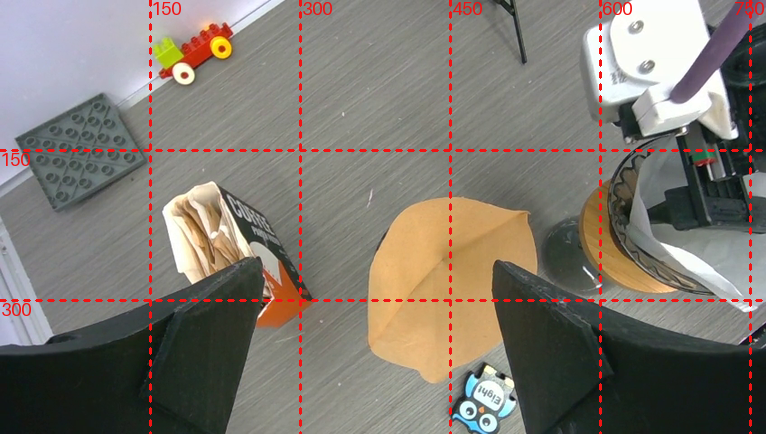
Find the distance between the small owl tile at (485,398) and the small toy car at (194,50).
57.9 cm
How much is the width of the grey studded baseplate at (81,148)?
13.2 cm
